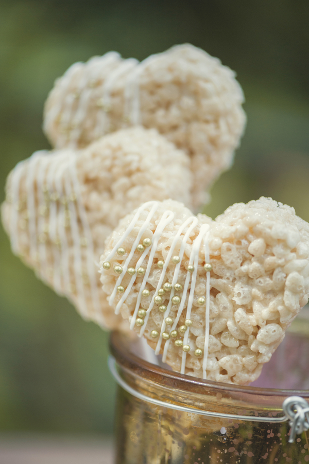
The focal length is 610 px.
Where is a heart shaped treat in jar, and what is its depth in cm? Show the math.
Pixel: (155, 104)
Edges: (50, 93), (244, 119)
Size in pixels = sqrt((244 - 50)^2 + (119 - 93)^2) = 196 px
Real size: about 7.8 cm
Depth = focal length * real size / size in pixels = 610 * 7.8 / 196 = 24.3 cm
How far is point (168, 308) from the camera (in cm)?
19.0
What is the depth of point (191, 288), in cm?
18.8
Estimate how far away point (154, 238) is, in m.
0.188
